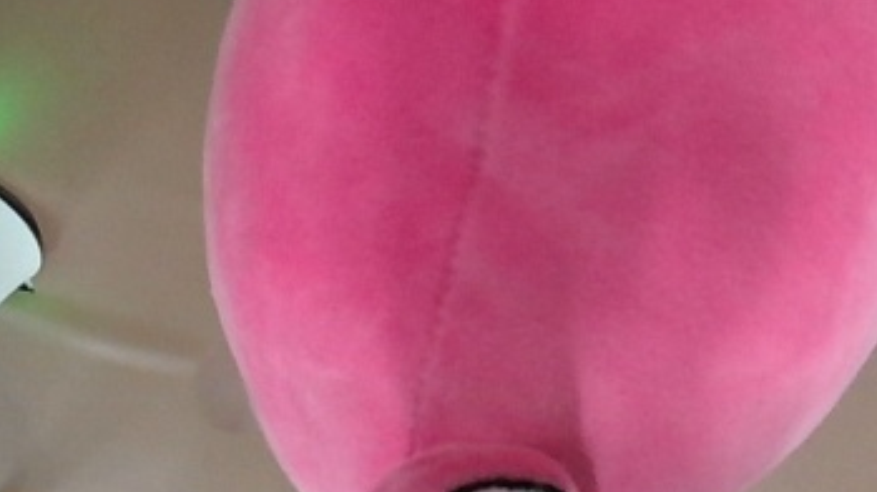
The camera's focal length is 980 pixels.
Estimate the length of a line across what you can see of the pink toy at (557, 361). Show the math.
Actual size ≈ 11.1 cm
Endpoints: (239, 361), (860, 361)
Size in pixels = 860 − 239 = 621 px
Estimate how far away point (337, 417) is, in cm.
15.1
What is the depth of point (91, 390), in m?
1.060
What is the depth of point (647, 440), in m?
0.155
